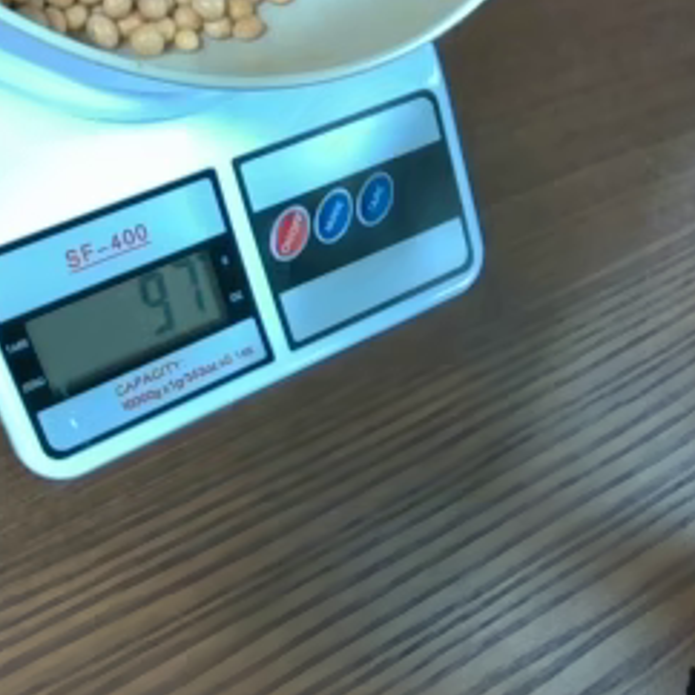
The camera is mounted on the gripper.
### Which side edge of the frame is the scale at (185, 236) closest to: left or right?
left

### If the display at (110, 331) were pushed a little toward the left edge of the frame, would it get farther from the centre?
yes

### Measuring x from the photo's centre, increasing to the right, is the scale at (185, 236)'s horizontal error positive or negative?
negative

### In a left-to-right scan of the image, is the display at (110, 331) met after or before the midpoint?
before

